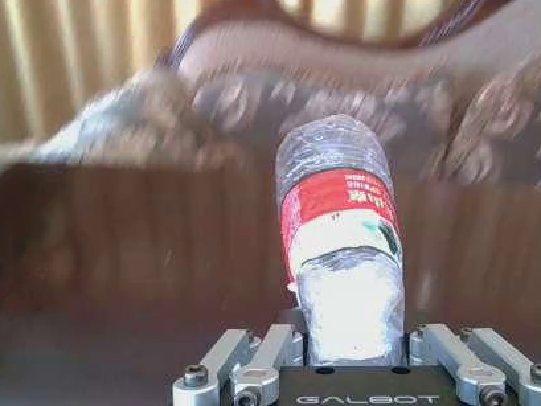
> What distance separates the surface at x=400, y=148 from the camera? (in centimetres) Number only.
133.1
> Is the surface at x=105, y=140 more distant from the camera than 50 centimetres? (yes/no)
yes
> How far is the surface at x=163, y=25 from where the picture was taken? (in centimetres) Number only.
211.7
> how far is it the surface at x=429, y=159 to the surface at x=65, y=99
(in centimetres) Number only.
160.3
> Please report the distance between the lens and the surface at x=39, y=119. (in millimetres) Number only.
2314
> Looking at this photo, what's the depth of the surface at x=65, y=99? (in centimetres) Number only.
226.8
